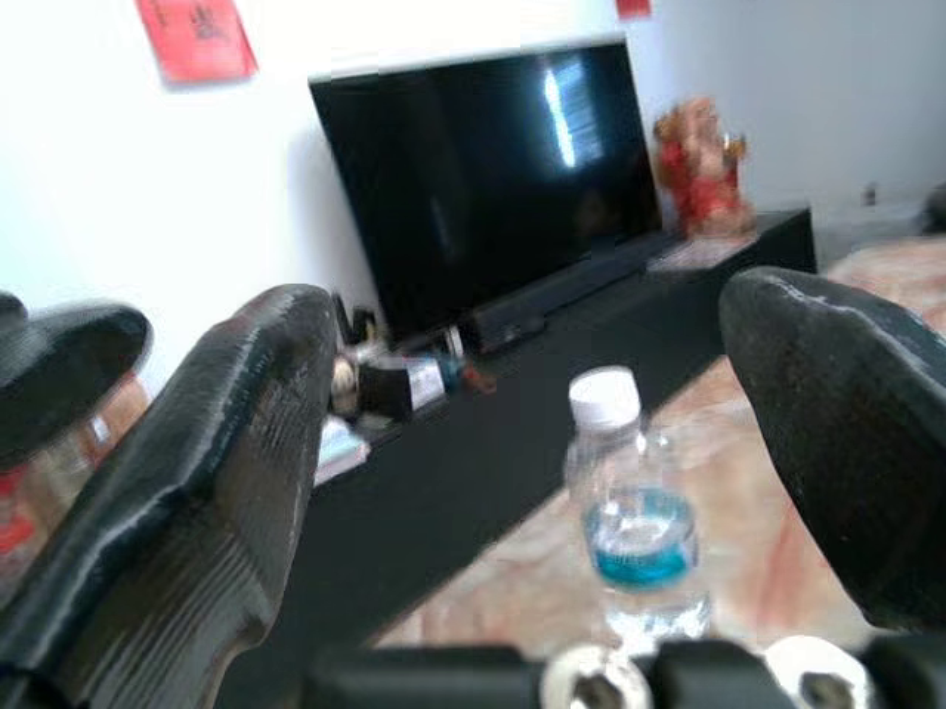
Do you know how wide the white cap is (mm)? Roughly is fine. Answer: Around 30 mm, I'd say.
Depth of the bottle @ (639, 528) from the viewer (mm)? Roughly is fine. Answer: Somewhere near 261 mm.
